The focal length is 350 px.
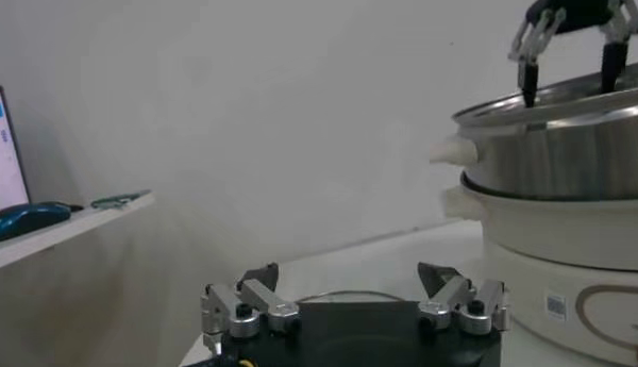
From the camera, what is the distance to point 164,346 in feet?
2.672

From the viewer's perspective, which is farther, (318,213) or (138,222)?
(138,222)

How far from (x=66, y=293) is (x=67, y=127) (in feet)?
1.254

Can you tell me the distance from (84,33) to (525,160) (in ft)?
2.621

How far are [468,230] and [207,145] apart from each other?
0.525 meters

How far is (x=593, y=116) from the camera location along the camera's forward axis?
227 mm

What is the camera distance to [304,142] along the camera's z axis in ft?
2.235

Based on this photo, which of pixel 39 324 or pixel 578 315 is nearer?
pixel 578 315

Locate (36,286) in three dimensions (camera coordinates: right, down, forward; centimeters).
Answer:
(-65.3, 23.8, 82.0)

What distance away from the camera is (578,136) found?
236 mm

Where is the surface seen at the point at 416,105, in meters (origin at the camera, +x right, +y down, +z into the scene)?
(0.180, -0.143, 0.642)

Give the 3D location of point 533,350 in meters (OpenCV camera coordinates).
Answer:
(0.198, 0.154, 0.311)

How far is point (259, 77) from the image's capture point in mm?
667

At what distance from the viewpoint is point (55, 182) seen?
2.505ft

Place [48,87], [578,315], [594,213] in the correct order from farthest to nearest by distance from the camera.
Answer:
[48,87] → [578,315] → [594,213]

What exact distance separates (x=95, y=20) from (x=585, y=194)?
82.9cm

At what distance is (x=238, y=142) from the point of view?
2.287 feet

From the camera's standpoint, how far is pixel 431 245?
0.605 meters

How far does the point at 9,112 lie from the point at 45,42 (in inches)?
6.68

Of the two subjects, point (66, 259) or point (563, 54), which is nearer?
point (563, 54)

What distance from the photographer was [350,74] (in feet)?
2.118

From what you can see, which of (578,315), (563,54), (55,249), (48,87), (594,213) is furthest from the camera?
(55,249)

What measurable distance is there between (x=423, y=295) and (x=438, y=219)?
0.256m
